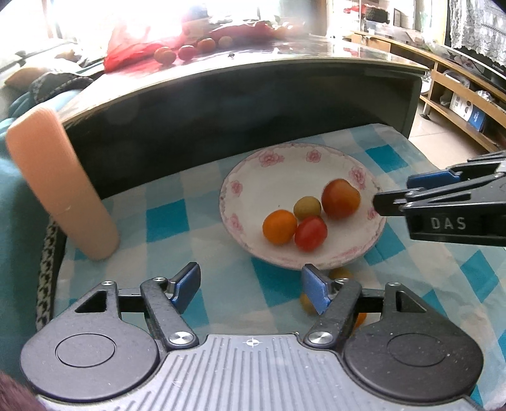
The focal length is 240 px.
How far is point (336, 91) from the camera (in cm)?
30.4
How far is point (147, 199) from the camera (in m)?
0.308
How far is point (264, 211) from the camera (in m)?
0.268
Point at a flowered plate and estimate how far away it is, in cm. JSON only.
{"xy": [268, 181], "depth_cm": 29.4}
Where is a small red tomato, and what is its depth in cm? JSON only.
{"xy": [311, 231], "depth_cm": 21.7}
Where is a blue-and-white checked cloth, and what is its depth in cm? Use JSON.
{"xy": [167, 220], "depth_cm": 28.2}
